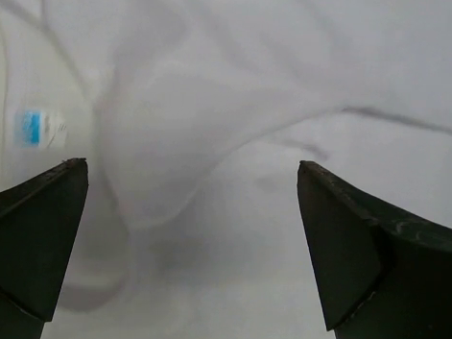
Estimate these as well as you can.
The approach-axis offset between the TCP and the white cloth at column 195, row 77 is 103 millimeters.
